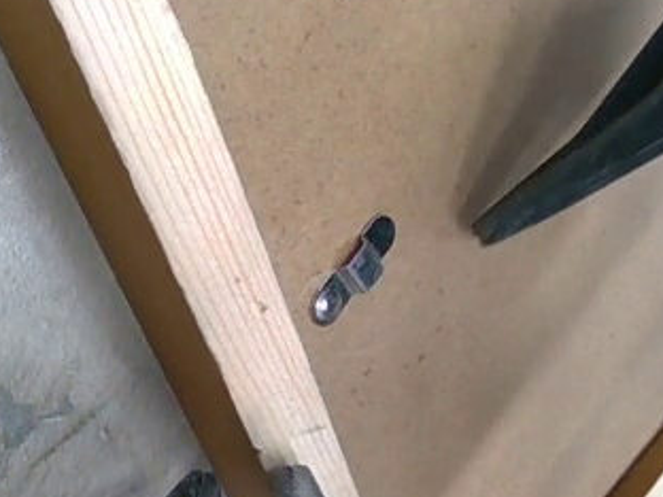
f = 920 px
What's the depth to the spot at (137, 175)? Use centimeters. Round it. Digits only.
11
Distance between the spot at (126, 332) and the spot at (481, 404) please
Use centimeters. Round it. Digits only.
9
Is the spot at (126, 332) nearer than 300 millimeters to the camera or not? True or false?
True
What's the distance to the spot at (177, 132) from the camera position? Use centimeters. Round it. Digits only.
12
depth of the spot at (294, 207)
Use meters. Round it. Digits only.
0.15
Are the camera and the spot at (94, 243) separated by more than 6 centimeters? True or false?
True
